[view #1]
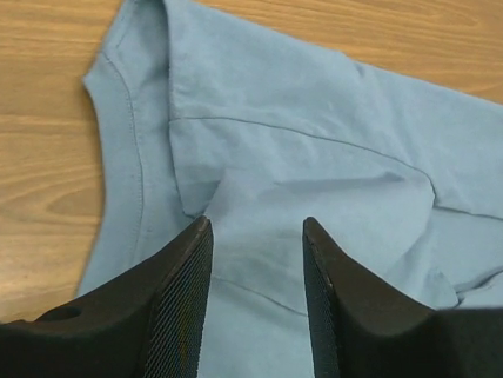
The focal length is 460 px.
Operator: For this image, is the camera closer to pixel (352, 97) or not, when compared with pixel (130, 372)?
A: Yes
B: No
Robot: B
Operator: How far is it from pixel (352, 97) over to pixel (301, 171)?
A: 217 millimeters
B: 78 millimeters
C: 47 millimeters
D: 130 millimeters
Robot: B
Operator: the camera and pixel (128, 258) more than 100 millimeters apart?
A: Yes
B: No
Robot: A
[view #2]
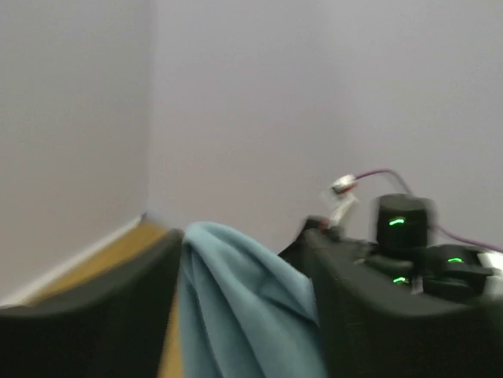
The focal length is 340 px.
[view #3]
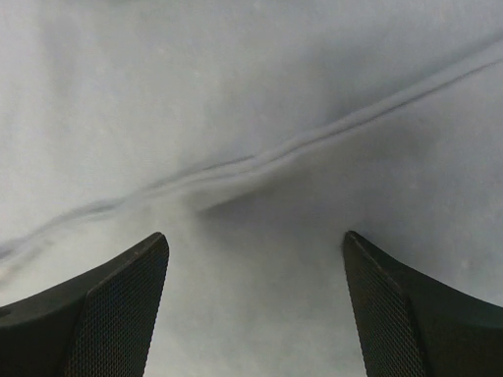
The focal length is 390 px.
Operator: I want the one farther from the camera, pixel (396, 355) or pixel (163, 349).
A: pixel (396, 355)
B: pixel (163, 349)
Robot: B
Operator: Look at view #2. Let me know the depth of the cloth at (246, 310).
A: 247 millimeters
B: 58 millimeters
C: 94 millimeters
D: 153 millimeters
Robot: D
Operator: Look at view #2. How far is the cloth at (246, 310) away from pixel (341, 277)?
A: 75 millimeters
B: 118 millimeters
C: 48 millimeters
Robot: A
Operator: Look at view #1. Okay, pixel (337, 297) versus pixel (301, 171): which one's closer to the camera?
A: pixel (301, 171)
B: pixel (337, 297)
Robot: B
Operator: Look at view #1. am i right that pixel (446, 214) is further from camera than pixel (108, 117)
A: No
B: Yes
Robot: B
